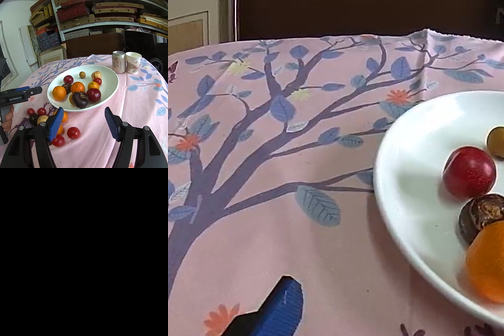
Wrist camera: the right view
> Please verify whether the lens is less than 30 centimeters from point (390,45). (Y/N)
N.
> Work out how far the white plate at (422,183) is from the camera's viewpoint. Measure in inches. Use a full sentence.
The z-distance from the camera to the white plate at (422,183) is 9.7 inches.
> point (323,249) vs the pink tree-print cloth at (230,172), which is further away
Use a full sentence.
Checking point (323,249) against the pink tree-print cloth at (230,172), the farther from the camera turns out to be the pink tree-print cloth at (230,172).
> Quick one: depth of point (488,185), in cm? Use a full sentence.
From the viewpoint of this photo, point (488,185) is 21.6 centimeters away.
